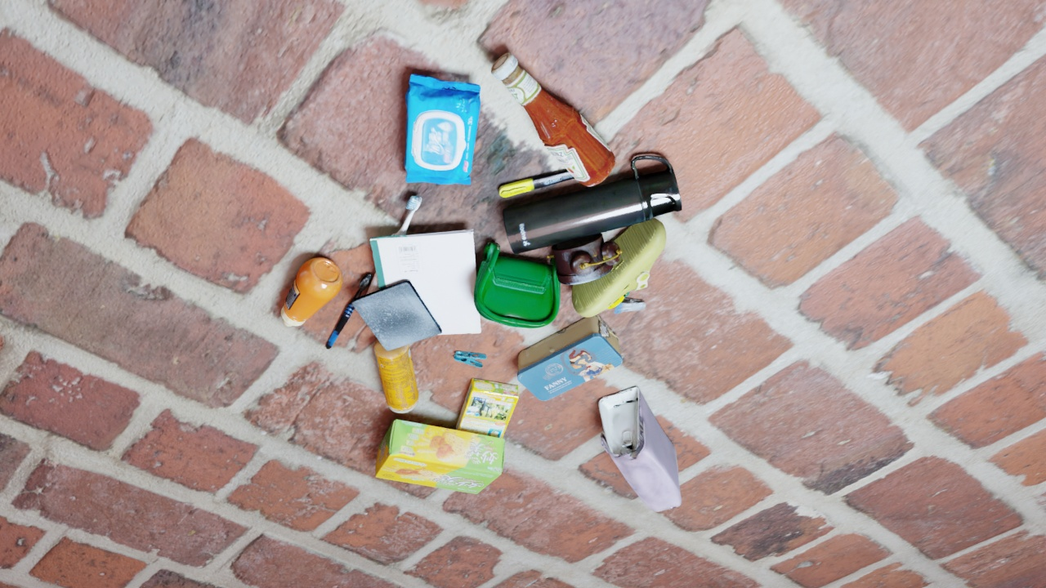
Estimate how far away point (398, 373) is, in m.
1.240
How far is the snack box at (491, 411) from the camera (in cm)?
136.6
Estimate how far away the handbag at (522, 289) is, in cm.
112.0
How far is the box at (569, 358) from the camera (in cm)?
126.0
